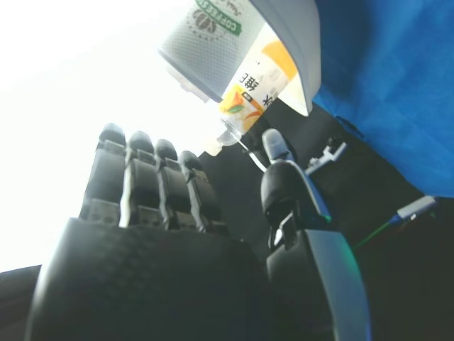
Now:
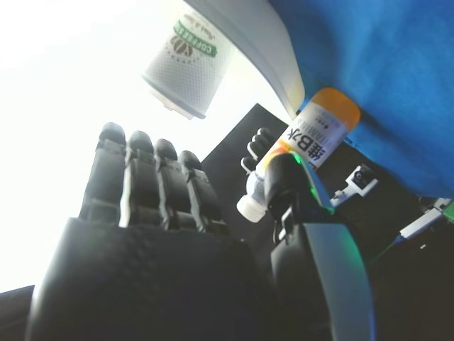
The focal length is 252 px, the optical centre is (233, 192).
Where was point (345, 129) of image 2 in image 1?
moved
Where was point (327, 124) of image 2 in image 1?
moved
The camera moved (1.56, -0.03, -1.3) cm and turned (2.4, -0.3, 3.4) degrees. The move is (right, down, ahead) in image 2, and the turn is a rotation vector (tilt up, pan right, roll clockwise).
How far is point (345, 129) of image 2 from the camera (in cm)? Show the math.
Same point in image 1: it moved, so can't triangulate
Depth ≈ 29.5 cm
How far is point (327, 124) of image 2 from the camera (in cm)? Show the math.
Same point in image 1: it moved, so can't triangulate
Depth ≈ 28.5 cm
